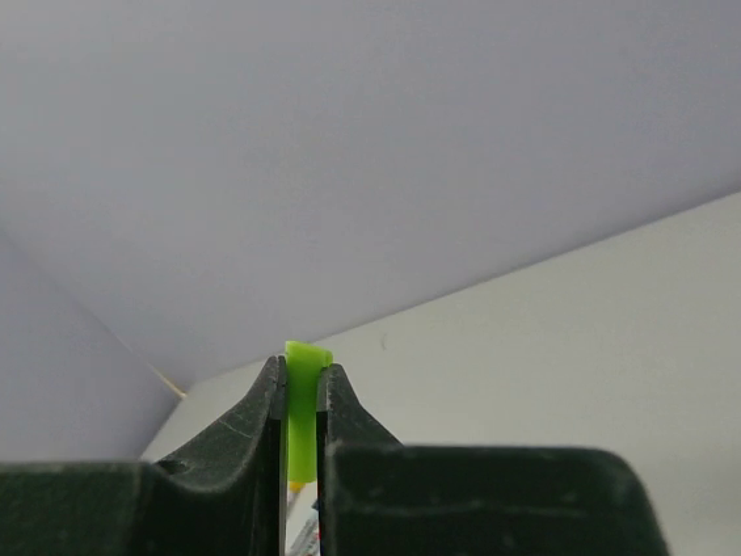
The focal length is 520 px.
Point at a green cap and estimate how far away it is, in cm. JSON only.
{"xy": [308, 359], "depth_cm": 14.6}
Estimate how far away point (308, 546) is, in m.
0.450
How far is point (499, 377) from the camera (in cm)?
47.5
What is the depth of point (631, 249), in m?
0.494
